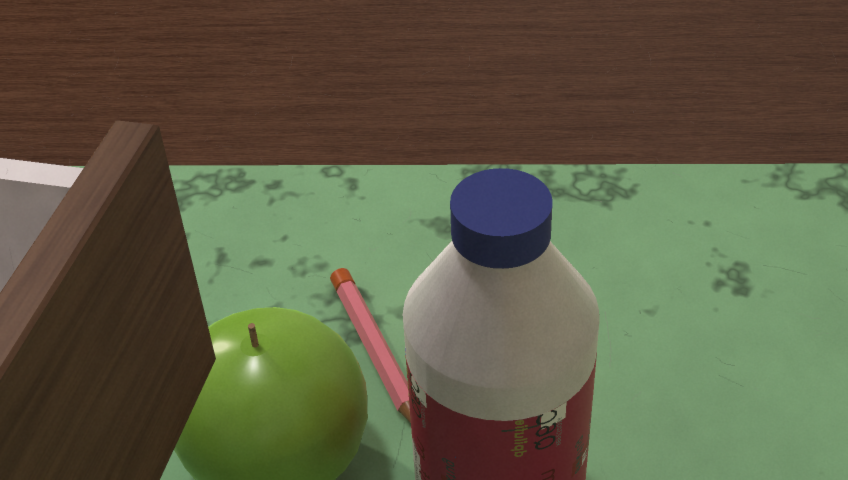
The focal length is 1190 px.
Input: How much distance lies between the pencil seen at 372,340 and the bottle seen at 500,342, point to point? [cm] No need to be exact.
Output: 16 centimeters
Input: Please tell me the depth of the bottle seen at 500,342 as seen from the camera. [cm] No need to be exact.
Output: 36 centimeters
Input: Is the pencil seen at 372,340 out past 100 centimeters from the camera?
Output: no
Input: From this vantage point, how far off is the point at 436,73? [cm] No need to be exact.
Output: 224 centimeters
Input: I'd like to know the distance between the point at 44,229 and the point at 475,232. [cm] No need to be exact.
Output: 12 centimeters
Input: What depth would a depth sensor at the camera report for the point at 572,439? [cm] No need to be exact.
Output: 39 centimeters
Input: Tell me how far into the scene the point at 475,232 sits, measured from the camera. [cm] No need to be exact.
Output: 34 centimeters
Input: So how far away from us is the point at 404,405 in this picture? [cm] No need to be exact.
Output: 48 centimeters
